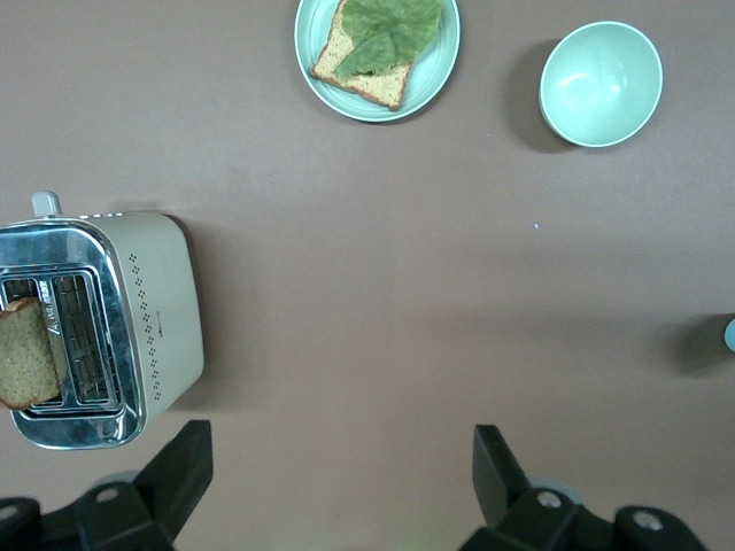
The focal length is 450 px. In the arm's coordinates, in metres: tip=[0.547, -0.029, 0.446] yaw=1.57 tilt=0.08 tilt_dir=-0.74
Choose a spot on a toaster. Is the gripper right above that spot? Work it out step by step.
Toaster: pixel (110, 276)
Where the gripper would land: (381, 277)
Offset right in the image ≈ -0.263 m
Offset up in the image ≈ 0.031 m
Image right, in the arm's axes = (cos(yaw), sin(yaw)) = (cos(1.57), sin(1.57)) = (0.001, 1.000)
Image up, in the arm's axes = (-sin(yaw), cos(yaw)) = (-1.000, 0.001)
Move = offset right × image right + offset up × image up = -0.263 × (0.001, 1.000) + 0.031 × (-1.000, 0.001) = (-0.031, -0.263) m
Target = tip + move = (0.547, -0.029) + (-0.031, -0.263) = (0.516, -0.292) m
Distance to move = √((-0.031)² + (-0.263)²) = 0.265 m
Lined up (within 0.02 m)? 0.265 ≥ 0.02, so no
